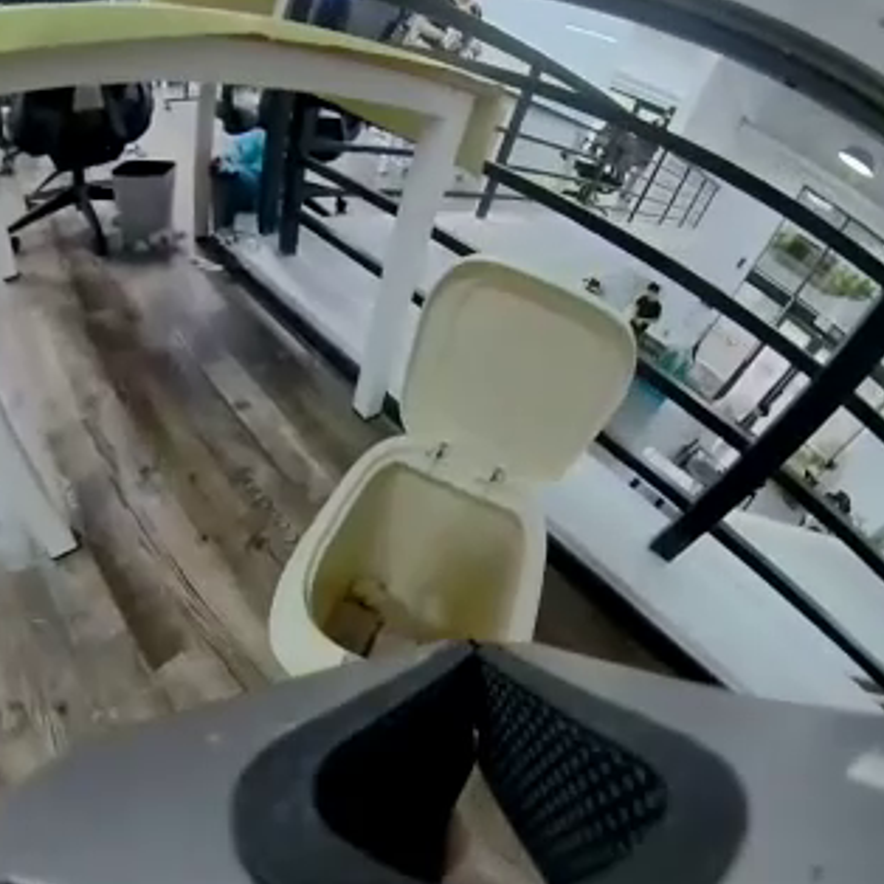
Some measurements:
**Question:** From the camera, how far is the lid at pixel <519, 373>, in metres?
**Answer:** 0.374 metres.

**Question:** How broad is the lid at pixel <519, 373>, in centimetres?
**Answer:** 18.8 centimetres.

